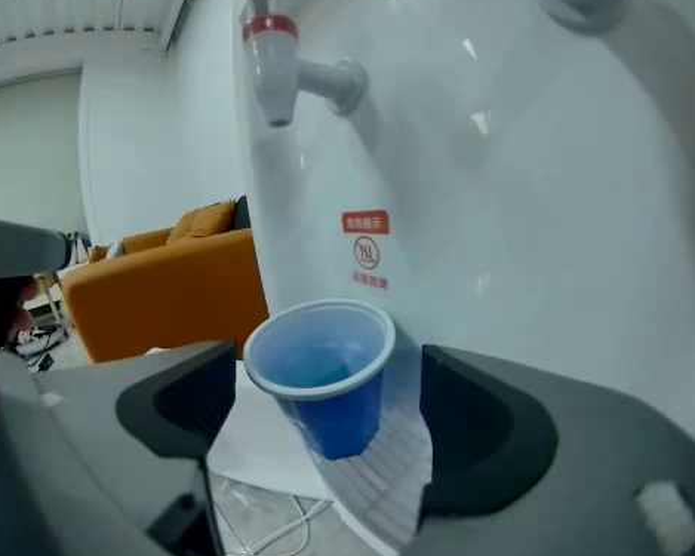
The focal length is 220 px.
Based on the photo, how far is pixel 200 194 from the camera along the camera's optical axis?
1.548 meters

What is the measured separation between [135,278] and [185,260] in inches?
4.03

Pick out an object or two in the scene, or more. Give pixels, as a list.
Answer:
- blue cup [326, 372]
- water dispenser [517, 156]
- drip tray [396, 461]

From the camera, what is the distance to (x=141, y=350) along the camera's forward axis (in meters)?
0.343

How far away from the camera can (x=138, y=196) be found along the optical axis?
5.040 ft

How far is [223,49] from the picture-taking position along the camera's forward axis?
0.764 metres

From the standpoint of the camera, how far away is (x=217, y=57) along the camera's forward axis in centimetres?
81.7

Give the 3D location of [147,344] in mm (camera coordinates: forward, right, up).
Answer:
(351, -387, -150)

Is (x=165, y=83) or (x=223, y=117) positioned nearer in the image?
(x=223, y=117)

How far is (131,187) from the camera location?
4.819 ft

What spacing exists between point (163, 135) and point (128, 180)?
1.923ft

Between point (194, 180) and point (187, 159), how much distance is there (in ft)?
0.988

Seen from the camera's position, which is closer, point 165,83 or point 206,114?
point 206,114

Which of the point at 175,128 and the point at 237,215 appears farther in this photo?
the point at 175,128

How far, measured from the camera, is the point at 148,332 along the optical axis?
0.351 m

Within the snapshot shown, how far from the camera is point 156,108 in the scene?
1.410 metres

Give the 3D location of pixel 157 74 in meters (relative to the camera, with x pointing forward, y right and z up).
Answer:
(1.283, -2.018, 2.067)

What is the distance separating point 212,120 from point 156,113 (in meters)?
1.312
